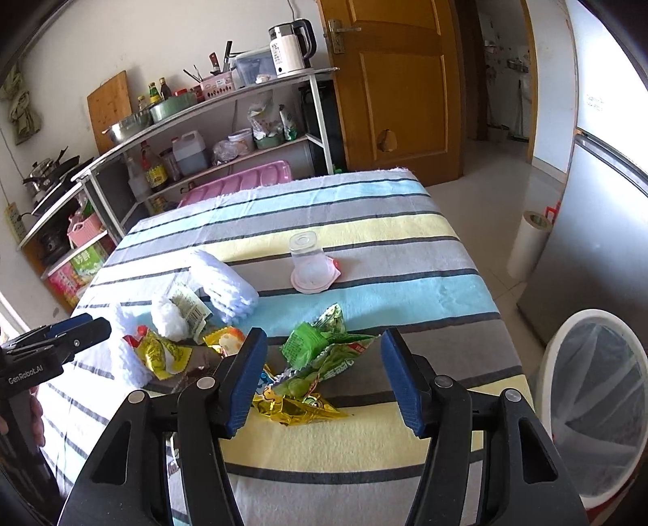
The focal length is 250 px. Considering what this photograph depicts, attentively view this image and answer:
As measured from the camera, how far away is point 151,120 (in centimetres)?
75.4

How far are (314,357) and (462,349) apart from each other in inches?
4.24

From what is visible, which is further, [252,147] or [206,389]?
[252,147]

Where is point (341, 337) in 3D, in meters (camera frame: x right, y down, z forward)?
(0.010, 0.036, 0.133)

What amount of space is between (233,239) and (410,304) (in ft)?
0.754

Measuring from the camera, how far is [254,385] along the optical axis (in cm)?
9.0

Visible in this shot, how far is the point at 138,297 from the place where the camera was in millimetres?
257

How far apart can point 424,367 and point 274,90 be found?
1360 mm

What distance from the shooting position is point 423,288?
19.7 centimetres

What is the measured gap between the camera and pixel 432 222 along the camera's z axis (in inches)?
10.33

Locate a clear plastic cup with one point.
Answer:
[309,265]

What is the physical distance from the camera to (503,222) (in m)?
1.006

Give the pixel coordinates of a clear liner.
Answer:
[595,388]

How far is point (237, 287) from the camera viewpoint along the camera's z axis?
0.637 feet

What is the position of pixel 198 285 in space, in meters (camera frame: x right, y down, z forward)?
(-0.137, 0.015, 0.251)

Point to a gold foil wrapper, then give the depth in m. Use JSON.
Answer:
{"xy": [295, 409], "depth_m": 0.121}

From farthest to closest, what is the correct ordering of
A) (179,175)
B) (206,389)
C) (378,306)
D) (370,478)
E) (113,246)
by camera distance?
(179,175) → (113,246) → (378,306) → (370,478) → (206,389)

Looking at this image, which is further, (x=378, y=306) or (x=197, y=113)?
(x=197, y=113)

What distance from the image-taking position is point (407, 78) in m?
0.887

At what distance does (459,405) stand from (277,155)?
1.316m
